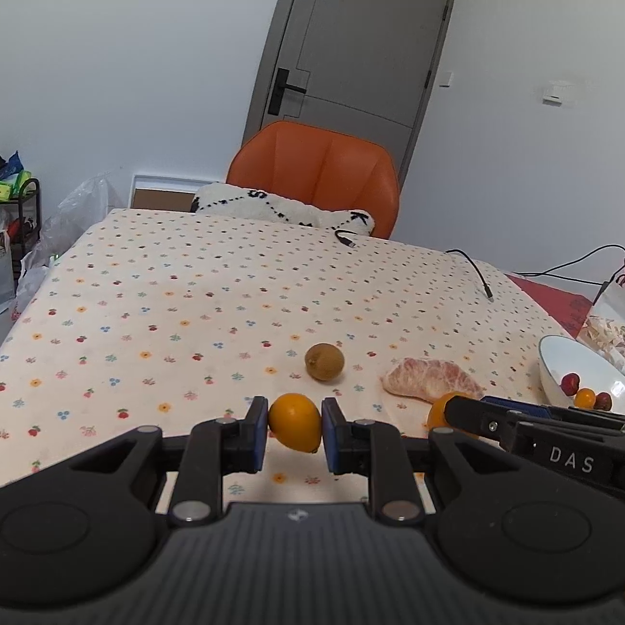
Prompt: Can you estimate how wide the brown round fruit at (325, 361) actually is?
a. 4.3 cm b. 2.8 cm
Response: b. 2.8 cm

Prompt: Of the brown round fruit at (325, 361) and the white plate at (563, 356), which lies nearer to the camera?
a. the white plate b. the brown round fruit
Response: b. the brown round fruit

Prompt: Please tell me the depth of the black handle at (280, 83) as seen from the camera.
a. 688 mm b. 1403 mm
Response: b. 1403 mm

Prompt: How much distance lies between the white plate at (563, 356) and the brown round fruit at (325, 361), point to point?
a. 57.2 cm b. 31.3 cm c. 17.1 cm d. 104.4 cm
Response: b. 31.3 cm

